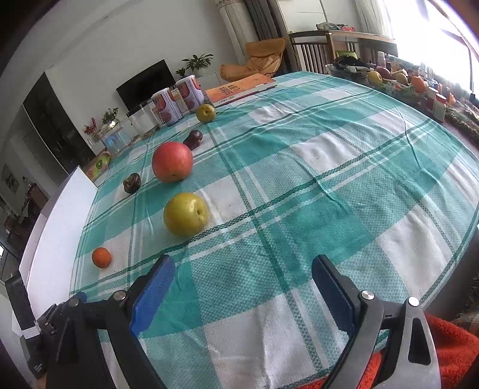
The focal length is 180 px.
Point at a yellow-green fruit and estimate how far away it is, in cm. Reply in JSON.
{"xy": [185, 214], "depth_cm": 17.7}
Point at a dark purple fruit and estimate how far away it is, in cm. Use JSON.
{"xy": [132, 184], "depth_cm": 30.8}
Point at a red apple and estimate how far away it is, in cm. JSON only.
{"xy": [172, 162], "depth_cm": 24.5}
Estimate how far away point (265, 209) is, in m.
0.195
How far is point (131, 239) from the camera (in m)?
0.232
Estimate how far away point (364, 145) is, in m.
0.208
